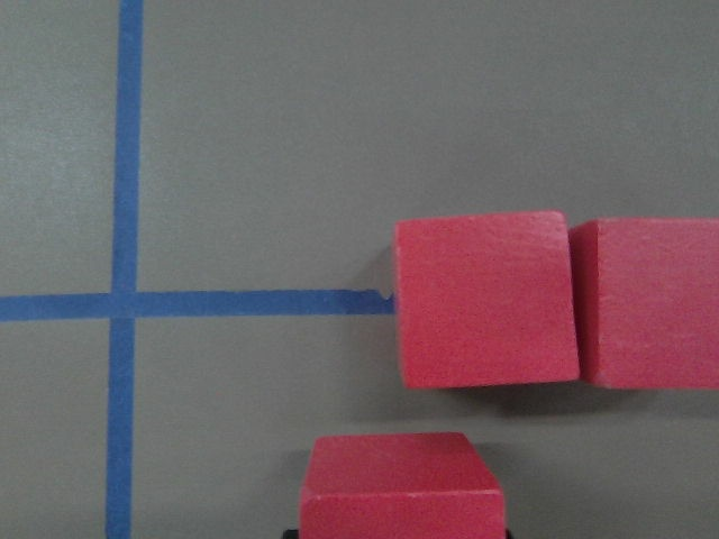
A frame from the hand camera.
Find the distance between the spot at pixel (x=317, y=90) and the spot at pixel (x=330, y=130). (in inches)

0.7 inches.

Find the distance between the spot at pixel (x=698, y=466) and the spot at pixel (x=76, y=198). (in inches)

10.3 inches.

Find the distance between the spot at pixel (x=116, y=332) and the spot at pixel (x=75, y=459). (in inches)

2.0 inches.

